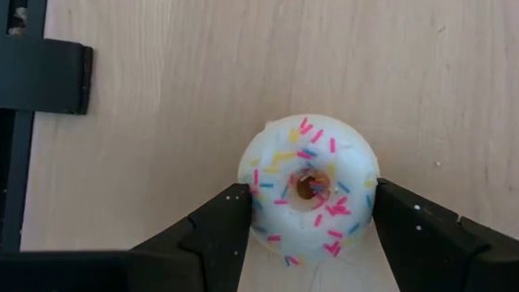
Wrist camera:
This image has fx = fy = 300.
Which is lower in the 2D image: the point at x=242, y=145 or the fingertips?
the fingertips

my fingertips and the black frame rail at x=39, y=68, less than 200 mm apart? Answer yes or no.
yes

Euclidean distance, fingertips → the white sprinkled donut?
15 mm

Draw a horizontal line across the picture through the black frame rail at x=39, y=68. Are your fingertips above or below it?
below

